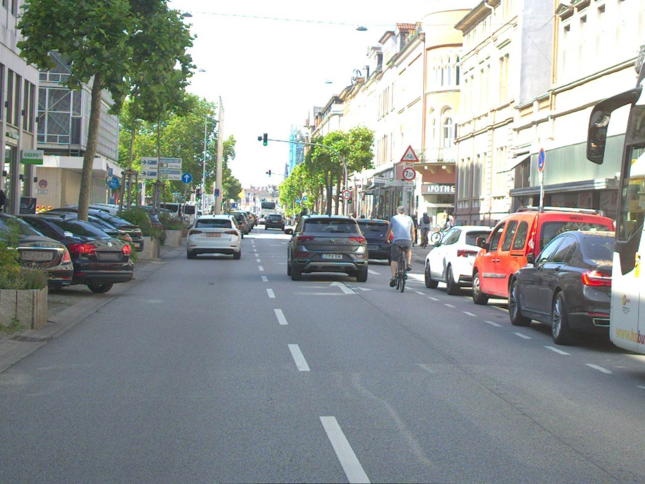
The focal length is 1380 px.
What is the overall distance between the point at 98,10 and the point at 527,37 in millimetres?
35076

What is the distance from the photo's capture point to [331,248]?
31.3 metres

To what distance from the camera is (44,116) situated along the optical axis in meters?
76.2

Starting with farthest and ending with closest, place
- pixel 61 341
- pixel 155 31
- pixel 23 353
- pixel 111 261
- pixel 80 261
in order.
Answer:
pixel 155 31 → pixel 111 261 → pixel 80 261 → pixel 61 341 → pixel 23 353

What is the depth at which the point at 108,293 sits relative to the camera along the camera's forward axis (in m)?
26.2

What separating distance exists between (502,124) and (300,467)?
192 feet

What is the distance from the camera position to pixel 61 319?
19935 mm

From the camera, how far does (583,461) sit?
29.4 ft

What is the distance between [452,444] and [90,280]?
53.8 ft

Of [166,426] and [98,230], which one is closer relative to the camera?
[166,426]

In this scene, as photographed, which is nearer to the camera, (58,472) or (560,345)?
(58,472)

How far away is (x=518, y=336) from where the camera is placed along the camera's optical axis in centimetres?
1880

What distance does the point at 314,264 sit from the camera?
3136 cm

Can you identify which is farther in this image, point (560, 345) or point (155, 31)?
point (155, 31)

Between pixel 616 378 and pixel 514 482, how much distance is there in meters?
6.27

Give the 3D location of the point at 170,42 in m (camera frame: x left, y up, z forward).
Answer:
(3.33, 4.33, 30.31)

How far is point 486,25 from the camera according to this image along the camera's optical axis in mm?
73531

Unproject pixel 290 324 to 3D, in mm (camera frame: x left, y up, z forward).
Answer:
(463, -1166, 19645)

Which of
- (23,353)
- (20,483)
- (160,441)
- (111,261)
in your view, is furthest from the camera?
(111,261)

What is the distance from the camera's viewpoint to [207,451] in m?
9.13

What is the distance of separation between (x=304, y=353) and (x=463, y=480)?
750 centimetres

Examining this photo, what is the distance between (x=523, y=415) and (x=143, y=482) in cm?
387

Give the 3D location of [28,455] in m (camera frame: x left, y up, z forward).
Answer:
(1.88, -1.36, 8.86)
